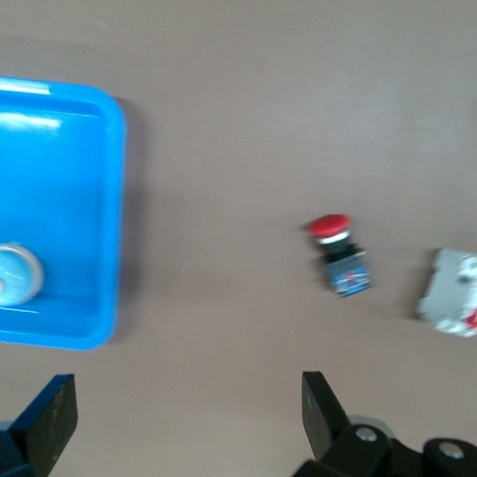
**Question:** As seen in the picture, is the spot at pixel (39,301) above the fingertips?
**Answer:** yes

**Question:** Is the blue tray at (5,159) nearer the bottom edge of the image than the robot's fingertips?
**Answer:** no

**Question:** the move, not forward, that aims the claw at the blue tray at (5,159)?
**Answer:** left by 20.0 cm; up by 11.5 cm

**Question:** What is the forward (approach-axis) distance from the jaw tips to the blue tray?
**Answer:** ~24.3 cm

